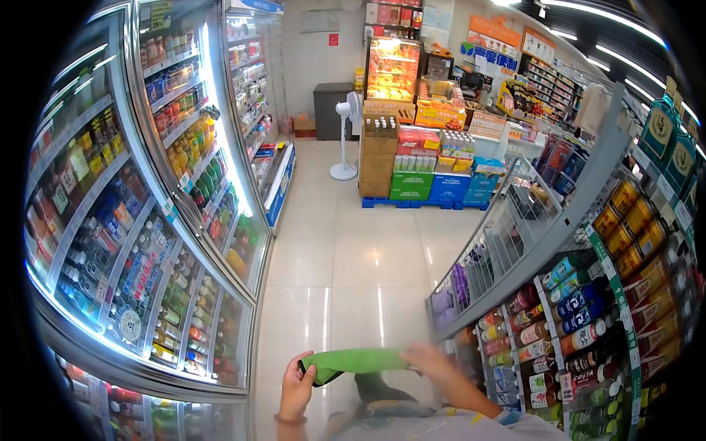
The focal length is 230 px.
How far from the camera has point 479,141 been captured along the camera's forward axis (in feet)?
6.96

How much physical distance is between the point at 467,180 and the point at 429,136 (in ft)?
2.31

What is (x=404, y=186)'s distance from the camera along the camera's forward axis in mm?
2240

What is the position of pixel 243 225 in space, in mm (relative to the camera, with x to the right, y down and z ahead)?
(-985, 32, 1562)

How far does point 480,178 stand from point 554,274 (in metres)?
1.91

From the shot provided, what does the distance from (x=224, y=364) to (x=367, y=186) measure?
6.418ft

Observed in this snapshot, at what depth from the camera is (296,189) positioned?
260.6 centimetres

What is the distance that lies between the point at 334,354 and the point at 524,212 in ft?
2.41

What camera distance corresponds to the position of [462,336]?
3.461 feet

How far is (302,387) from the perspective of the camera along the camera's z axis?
1.137ft

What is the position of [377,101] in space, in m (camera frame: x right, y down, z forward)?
(0.073, -1.077, 1.823)

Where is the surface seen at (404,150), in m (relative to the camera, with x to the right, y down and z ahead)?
(0.319, -0.639, 1.962)

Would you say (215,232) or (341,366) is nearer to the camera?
(341,366)

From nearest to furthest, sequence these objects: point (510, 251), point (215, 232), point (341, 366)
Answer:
point (341, 366), point (510, 251), point (215, 232)

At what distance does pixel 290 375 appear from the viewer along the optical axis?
1.198 ft

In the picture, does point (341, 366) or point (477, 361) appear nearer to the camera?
point (341, 366)

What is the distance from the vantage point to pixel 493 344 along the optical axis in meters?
0.79

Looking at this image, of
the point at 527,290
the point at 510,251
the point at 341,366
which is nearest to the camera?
the point at 341,366

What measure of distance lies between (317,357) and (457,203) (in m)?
2.45

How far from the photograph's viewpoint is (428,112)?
191.7 cm

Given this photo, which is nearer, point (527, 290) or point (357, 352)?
point (357, 352)

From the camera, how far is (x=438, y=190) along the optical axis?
2.33 meters

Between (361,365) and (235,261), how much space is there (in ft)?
4.22
